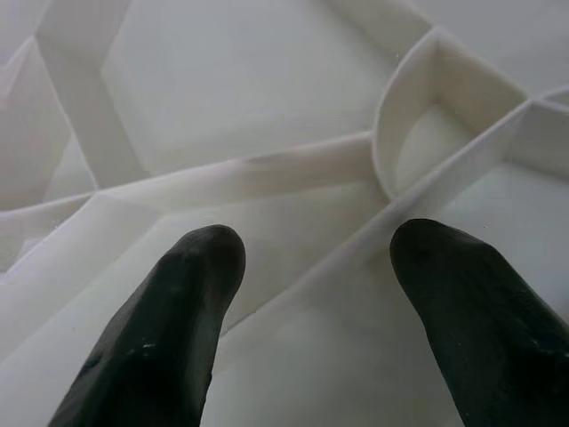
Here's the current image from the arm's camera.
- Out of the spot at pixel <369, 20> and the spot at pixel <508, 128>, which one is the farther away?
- the spot at pixel <369, 20>
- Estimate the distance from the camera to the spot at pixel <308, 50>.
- 136 millimetres
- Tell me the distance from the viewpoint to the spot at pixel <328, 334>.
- 103 millimetres
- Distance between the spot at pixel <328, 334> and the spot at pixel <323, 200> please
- 42 millimetres
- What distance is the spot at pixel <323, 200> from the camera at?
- 120 millimetres
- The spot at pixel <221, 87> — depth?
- 147 millimetres
